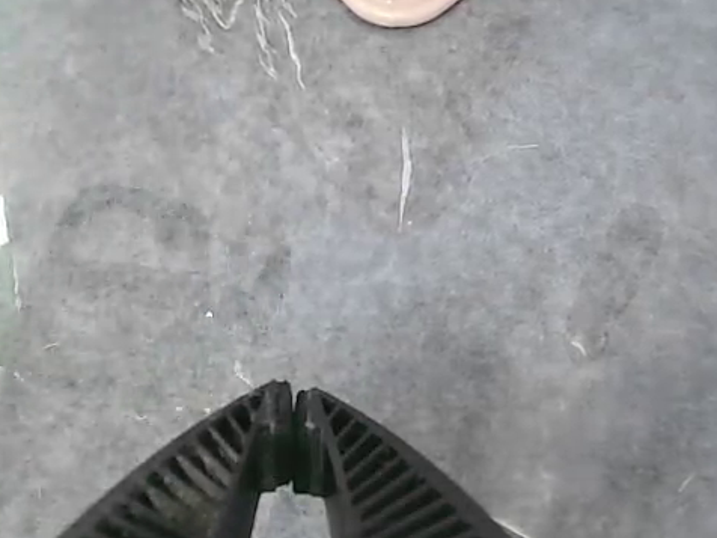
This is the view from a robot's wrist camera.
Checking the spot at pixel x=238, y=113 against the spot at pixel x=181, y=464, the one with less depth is the spot at pixel x=181, y=464.
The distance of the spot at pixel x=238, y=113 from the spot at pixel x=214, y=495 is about 4.8 in.
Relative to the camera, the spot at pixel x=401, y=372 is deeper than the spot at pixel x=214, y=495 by 2.6 in.
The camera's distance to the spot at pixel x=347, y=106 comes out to 7.5 in.
